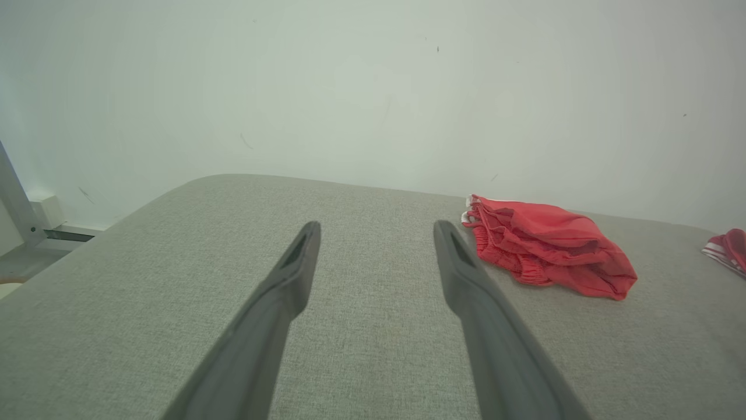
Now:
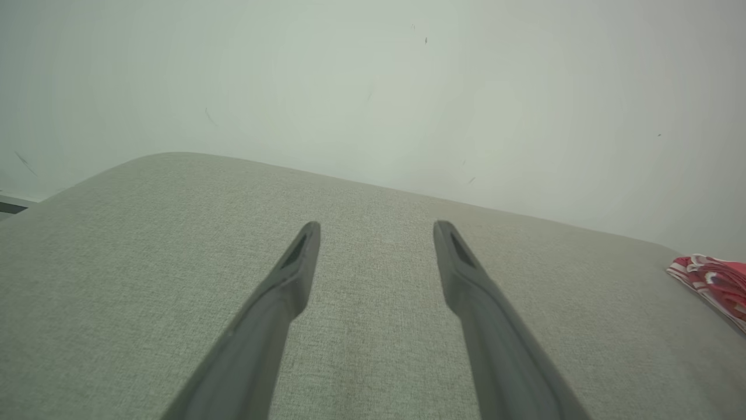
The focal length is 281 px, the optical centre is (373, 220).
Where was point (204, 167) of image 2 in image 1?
[245, 185]
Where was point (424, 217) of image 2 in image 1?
[449, 215]
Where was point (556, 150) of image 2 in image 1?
[578, 140]
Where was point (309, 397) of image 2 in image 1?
[360, 372]
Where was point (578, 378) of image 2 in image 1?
[609, 353]
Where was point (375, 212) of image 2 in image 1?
[403, 213]
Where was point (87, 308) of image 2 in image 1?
[169, 308]
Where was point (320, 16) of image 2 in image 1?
[338, 38]
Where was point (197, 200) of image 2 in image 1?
[245, 214]
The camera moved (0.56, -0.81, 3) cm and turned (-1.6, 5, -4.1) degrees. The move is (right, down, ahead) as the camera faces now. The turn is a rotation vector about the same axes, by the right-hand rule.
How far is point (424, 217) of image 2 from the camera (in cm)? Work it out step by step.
In image 1: (449, 215)
Lens distortion: small
Corrected for the turn = (449, 215) rotated by (1.6, -5, 4.1) degrees = (424, 212)
Disparity in y = 212 - 217 = -5 px, too small to triangulate
Depth by eye ≈ 39.4 cm
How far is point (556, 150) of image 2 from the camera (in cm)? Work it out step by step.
In image 1: (578, 140)
Lens distortion: small
Corrected for the turn = (578, 140) rotated by (1.6, -5, 4.1) degrees = (549, 150)
Disparity in x = 549 - 556 = -7 px, too small to triangulate
Depth by eye ≈ 61.7 cm
